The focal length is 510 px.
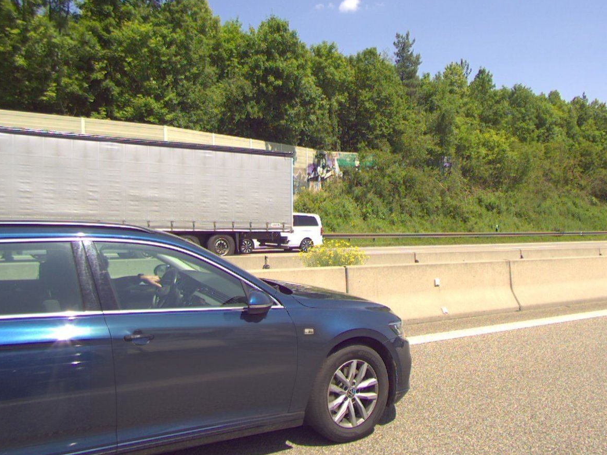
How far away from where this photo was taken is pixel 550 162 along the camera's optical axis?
58485 mm

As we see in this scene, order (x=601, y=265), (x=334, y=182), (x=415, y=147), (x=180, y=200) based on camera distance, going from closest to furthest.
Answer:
1. (x=601, y=265)
2. (x=180, y=200)
3. (x=334, y=182)
4. (x=415, y=147)

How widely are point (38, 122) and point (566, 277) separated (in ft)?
72.7

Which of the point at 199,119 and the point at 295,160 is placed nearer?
the point at 295,160

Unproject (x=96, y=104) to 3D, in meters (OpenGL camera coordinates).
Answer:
(-10.62, 6.04, -25.71)

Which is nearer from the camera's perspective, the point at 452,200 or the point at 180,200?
the point at 180,200

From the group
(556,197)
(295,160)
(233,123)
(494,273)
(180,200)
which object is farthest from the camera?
(556,197)

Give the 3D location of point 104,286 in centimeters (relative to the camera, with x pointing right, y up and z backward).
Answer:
(-108, -31, -275)

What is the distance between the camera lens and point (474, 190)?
2021 inches

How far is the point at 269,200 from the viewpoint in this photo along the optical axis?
19.1m

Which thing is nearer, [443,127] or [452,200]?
[452,200]

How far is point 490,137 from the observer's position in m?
54.5

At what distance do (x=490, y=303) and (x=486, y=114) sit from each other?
62.5 m

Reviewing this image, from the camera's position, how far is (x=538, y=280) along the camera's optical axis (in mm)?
9369

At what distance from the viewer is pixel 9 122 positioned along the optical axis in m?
22.2

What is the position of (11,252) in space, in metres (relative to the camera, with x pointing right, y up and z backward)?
(-1.50, -0.12, -2.57)

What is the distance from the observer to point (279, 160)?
63.8ft

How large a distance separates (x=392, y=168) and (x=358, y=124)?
1084 centimetres

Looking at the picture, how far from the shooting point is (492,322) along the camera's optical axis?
7.49m

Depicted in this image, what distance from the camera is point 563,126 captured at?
7277 cm

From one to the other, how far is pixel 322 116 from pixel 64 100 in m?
20.2

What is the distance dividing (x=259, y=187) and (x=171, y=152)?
3.51 metres

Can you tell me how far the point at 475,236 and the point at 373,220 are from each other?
291 inches
